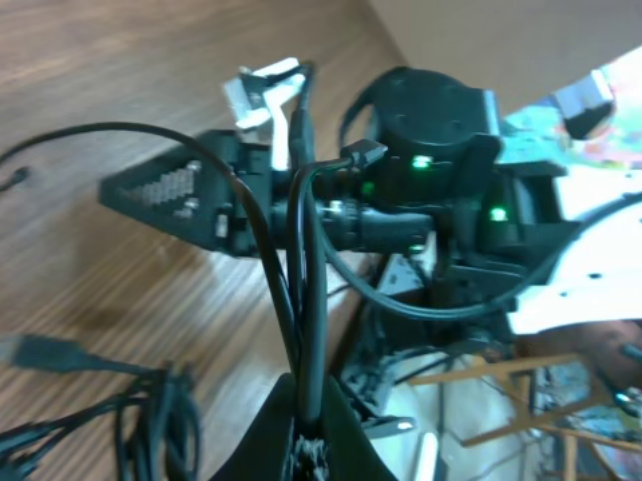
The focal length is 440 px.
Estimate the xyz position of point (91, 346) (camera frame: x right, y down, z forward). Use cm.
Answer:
(-15.4, 7.1, 28.5)

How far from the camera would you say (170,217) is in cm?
23.9

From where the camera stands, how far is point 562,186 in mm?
274

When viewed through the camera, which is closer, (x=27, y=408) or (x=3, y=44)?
(x=27, y=408)

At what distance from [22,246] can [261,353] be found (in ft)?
0.660

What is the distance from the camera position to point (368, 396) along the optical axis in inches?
16.64

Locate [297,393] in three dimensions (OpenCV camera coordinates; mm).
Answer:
(-4, 28, 80)

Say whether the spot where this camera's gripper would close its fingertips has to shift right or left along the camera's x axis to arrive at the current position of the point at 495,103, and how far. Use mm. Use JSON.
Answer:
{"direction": "right", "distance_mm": 97}

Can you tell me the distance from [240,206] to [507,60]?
701 mm

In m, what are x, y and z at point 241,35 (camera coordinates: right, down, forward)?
(-0.092, -0.236, 0.495)

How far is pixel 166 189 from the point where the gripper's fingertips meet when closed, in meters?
0.183

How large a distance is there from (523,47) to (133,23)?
63.0 cm

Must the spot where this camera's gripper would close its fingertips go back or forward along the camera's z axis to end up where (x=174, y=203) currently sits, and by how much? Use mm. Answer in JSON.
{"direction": "forward", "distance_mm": 146}

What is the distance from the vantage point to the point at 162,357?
317 millimetres

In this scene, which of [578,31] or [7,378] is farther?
[578,31]

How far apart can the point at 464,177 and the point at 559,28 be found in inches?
24.38

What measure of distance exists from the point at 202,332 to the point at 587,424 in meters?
2.432

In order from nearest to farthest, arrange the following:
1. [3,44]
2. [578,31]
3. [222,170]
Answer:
[222,170] < [3,44] < [578,31]

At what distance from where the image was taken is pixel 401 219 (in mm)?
280

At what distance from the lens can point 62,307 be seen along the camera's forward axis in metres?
0.279

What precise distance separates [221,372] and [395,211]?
19.3 cm

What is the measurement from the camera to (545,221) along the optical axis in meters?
0.272

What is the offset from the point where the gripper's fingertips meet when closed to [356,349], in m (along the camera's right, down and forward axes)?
(0.038, 0.074, 0.335)

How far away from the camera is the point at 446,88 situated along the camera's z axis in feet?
0.769

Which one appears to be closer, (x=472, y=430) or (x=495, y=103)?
(x=495, y=103)

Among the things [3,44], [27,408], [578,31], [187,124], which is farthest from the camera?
[578,31]

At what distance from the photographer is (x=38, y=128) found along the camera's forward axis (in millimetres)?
302
